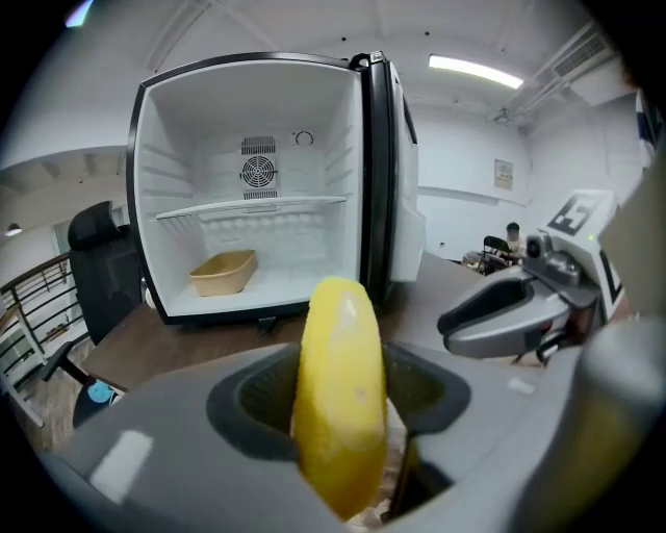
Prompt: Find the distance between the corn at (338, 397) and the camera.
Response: 3.3 inches

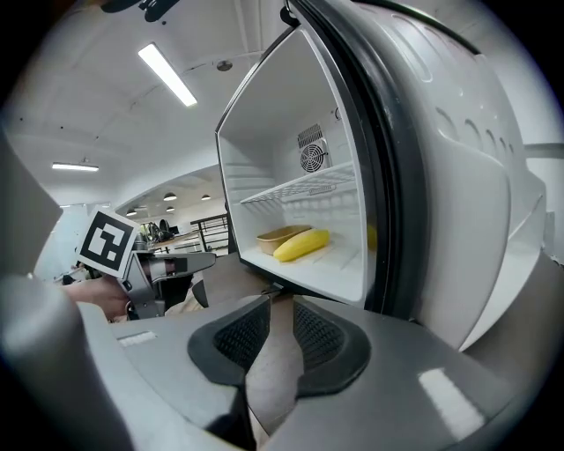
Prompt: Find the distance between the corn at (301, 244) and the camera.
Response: 12.2 inches

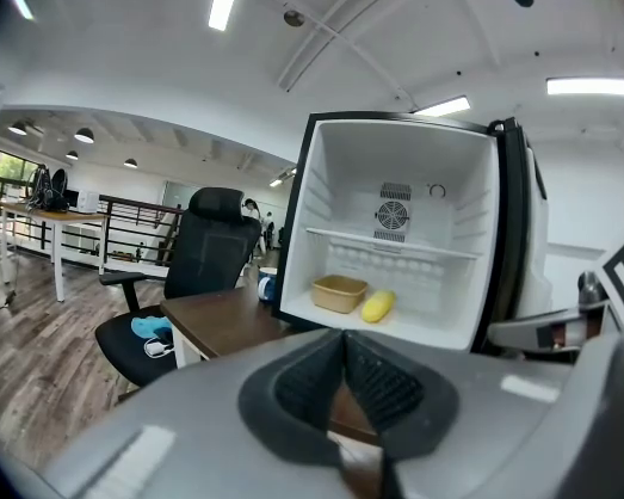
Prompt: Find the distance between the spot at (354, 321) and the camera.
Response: 13.6 inches

